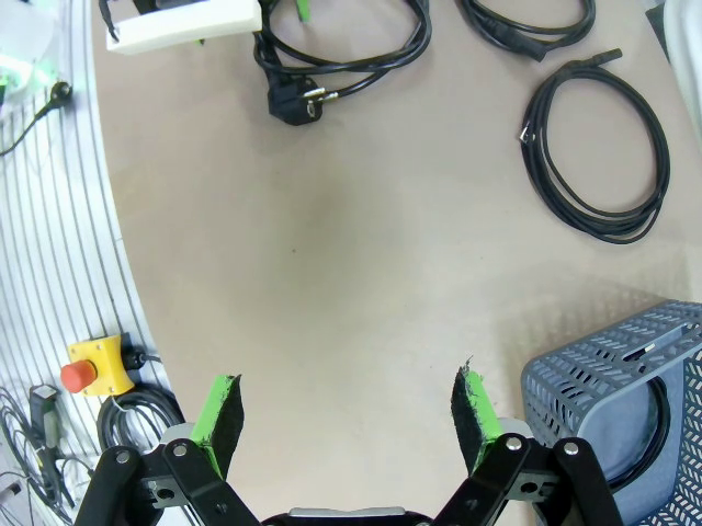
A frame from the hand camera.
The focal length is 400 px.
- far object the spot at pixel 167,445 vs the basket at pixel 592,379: The basket at pixel 592,379
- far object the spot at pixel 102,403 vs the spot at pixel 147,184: The spot at pixel 102,403
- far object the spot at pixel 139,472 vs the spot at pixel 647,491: The spot at pixel 647,491
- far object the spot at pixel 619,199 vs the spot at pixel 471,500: The spot at pixel 619,199
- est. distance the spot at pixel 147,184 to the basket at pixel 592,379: 39.0 centimetres
